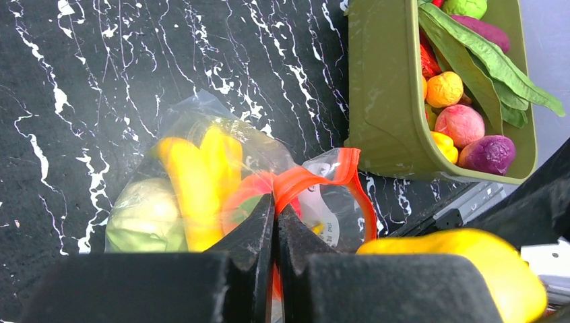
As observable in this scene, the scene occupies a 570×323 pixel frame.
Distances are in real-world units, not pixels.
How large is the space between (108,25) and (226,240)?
1.227 ft

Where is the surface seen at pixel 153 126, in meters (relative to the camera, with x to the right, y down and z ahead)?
(-0.161, -0.043, 0.353)

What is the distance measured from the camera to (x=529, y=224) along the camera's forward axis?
0.168m

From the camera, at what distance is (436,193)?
590mm

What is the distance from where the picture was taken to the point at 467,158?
1.430 feet

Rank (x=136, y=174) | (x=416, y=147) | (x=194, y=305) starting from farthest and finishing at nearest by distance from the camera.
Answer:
(x=416, y=147)
(x=136, y=174)
(x=194, y=305)

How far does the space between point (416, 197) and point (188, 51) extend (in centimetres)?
47.0

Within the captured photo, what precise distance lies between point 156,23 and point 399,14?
31.9 cm

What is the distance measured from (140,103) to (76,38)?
9.8cm

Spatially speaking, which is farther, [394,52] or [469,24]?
[469,24]

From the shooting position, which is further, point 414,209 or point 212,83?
point 414,209

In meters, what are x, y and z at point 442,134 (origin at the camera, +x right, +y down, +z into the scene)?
(0.246, -0.042, 0.456)

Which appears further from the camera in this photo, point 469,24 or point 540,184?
point 469,24

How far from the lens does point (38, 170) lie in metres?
0.292

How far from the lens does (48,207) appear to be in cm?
29.2

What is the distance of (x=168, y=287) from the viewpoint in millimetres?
32

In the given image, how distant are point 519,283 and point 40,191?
391 millimetres

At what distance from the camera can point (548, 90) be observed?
1.852ft

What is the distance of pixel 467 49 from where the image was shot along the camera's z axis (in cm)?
45.1

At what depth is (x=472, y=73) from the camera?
452mm

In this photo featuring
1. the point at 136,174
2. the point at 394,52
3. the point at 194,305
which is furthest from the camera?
the point at 394,52

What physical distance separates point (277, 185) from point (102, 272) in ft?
0.324

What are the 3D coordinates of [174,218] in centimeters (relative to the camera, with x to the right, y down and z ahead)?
(-9.6, 4.9, 25.0)
